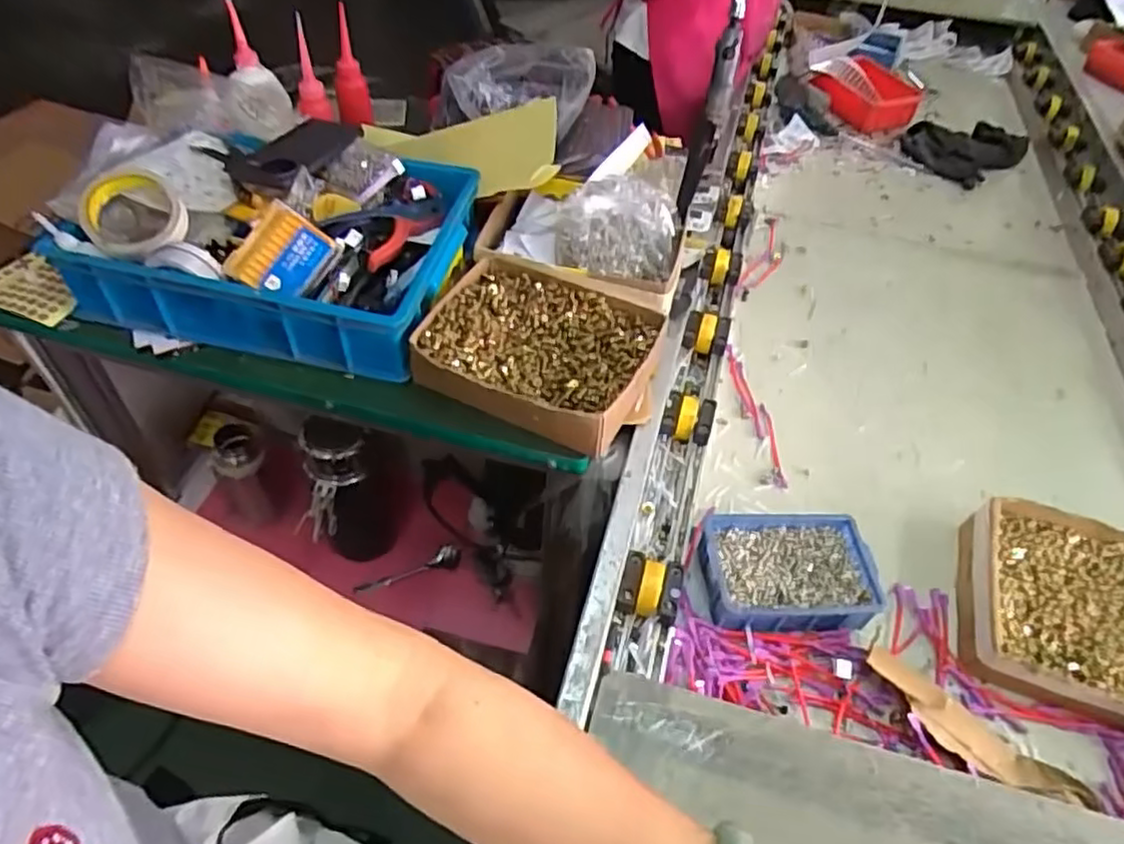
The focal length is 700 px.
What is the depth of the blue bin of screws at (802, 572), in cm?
63.3
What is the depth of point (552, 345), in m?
0.67
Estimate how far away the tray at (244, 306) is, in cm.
77.9
